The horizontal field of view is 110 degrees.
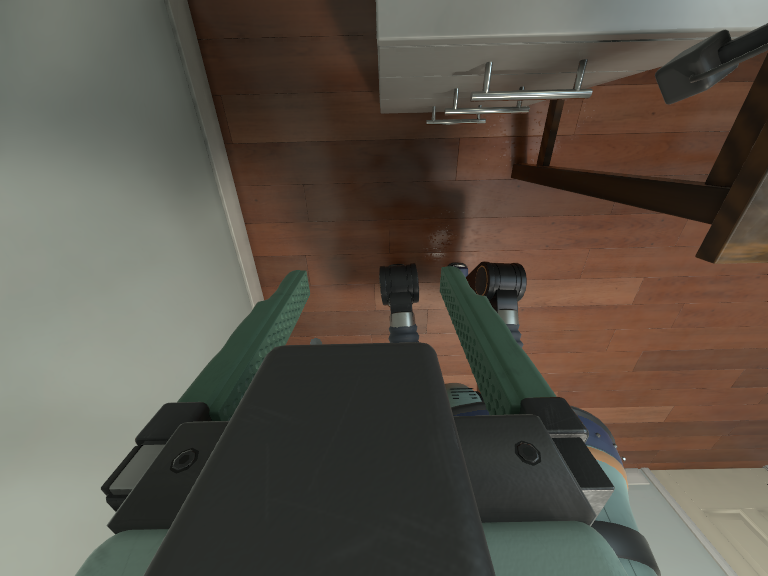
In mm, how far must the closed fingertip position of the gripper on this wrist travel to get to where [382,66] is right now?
365

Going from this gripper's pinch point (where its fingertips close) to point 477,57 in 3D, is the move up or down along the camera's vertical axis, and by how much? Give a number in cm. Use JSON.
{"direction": "up", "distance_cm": 28.9}

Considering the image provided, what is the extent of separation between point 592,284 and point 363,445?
1.52 m

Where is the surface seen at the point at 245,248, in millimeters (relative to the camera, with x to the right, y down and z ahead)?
(-553, -158, 1089)

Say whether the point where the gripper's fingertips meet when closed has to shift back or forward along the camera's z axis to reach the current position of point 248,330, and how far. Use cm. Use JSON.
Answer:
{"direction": "back", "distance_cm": 6.0}

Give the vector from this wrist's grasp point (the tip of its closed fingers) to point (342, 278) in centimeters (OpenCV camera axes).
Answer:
(-17.7, -3.7, 103.4)

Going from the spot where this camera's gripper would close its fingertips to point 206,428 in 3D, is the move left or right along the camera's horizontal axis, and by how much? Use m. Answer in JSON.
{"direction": "left", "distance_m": 0.033}

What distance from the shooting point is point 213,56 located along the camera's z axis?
33.50 inches

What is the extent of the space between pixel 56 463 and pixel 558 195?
1512mm

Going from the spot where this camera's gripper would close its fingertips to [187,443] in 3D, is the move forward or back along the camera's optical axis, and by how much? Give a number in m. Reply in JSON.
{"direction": "back", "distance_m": 0.112}

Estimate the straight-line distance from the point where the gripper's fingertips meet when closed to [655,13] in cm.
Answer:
40.7

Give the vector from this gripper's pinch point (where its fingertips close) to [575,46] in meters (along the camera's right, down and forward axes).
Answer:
(0.229, -0.276, 0.149)

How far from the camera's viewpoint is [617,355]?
141.6 centimetres

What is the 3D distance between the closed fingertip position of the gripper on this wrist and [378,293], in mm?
1071

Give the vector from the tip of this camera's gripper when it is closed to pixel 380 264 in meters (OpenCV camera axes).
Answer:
(-0.009, -0.097, 1.005)

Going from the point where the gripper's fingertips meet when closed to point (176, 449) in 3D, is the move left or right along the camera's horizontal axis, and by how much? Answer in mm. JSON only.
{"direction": "left", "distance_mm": 36}

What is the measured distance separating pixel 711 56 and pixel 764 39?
18 mm

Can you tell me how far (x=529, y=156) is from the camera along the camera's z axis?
0.99 metres

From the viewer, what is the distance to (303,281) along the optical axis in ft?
0.52

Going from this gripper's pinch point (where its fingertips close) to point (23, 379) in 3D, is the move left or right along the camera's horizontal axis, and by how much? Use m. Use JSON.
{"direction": "left", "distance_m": 0.557}
